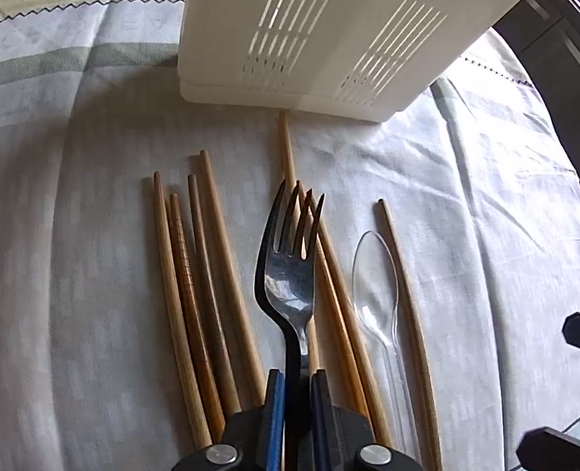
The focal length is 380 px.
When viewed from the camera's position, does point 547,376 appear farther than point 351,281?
Yes

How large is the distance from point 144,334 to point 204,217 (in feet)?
0.196

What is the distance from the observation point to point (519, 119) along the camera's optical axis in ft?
1.029

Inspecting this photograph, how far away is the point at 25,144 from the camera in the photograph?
0.506 ft

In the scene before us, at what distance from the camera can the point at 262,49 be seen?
0.160 m

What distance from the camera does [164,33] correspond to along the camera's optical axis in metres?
0.207

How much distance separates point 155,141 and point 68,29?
0.390 feet

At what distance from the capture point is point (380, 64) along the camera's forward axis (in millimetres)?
176

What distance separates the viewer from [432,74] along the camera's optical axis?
18.4cm

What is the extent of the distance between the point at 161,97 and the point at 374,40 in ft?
0.370

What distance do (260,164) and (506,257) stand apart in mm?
177

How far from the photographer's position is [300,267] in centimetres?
14.1

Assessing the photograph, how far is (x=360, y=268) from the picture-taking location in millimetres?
188

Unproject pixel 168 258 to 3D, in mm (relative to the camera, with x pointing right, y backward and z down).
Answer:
(-52, -155, 9)

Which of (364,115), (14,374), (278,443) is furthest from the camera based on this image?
(364,115)

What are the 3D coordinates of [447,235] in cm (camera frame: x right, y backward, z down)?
(9.6, -21.7, -0.2)

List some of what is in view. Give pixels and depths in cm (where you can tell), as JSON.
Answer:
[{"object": "clear plastic spoon", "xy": [374, 287]}, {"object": "black fork", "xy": [290, 281], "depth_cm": 13.6}, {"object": "white slotted utensil holder", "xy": [360, 12], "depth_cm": 14.1}]

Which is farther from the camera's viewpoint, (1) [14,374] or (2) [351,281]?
(2) [351,281]
